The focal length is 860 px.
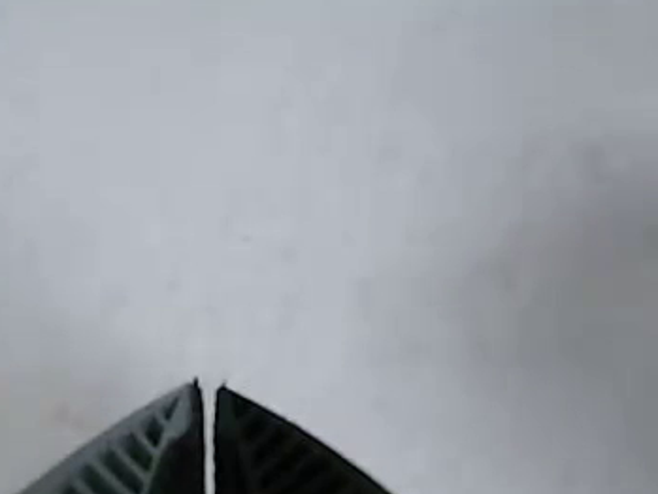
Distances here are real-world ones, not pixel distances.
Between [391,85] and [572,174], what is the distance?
0.051 metres

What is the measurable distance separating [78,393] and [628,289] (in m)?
0.129

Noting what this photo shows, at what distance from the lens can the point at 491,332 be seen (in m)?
0.200

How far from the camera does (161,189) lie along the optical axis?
222 mm

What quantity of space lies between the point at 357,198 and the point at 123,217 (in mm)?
60

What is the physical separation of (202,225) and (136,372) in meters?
0.041

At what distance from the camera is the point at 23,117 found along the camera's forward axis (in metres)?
0.235

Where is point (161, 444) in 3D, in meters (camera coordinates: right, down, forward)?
(-0.023, 0.027, 0.114)

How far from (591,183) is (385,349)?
65 mm

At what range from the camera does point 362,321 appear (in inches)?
7.98

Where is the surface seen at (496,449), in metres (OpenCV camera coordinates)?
(0.035, 0.043, 0.188)

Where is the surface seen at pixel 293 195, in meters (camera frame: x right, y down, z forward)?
(-0.009, -0.013, 0.219)

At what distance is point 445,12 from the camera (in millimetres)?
242

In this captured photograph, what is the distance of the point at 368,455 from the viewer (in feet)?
0.618

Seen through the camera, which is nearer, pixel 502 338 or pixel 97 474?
pixel 97 474

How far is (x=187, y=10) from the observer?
0.816 feet

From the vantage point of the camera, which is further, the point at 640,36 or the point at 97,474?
the point at 640,36

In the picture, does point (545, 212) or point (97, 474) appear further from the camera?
point (545, 212)

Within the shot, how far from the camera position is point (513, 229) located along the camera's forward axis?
0.211 metres

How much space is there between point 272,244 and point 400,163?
0.039m

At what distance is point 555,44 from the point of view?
0.235m
